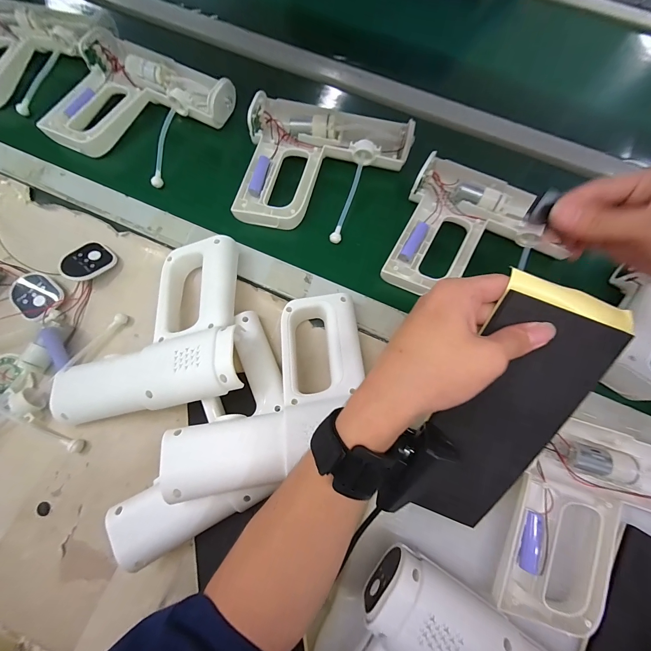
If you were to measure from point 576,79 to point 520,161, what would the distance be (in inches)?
21.90

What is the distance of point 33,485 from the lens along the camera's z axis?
324 millimetres

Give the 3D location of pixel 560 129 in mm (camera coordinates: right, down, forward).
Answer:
(666, -553, 878)

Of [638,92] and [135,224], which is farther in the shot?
[638,92]

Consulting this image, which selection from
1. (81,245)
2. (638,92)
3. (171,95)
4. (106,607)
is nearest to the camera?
(106,607)

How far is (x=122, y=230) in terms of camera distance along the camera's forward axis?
0.41m

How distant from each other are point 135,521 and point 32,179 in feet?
1.52

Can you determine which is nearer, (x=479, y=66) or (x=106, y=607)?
(x=106, y=607)

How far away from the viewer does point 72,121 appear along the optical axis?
42.8cm

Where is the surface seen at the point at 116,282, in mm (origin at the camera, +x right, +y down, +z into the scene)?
(-268, -55, 398)

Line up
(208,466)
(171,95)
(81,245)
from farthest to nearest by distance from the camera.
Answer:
(171,95), (81,245), (208,466)

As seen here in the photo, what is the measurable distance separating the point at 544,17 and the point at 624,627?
3.785 feet

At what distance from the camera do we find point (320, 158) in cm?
41.6

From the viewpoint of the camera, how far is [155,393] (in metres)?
0.30

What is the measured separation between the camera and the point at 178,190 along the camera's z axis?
427 mm

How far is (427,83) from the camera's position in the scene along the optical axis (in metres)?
0.91

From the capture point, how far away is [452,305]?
0.20 meters

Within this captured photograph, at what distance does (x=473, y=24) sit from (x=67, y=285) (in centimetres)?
107.4

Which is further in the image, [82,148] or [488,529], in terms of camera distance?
[82,148]

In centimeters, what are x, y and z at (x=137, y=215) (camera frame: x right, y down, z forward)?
(-25.0, -14.6, 41.3)

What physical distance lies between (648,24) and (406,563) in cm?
93.1

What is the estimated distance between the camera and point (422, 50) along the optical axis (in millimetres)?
858

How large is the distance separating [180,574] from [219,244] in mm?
346
